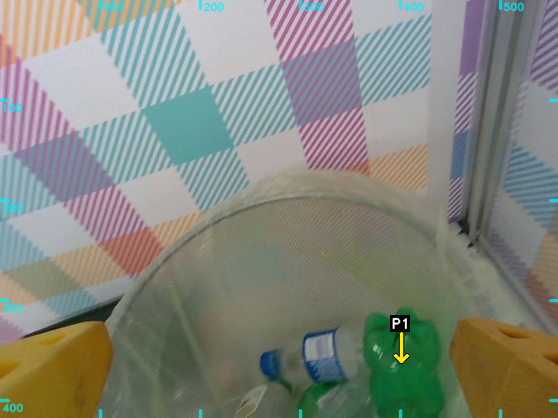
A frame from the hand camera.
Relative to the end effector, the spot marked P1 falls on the right.
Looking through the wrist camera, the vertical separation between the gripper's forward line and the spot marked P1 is 0.15 m down.
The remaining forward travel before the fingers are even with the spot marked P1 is 0.12 m.
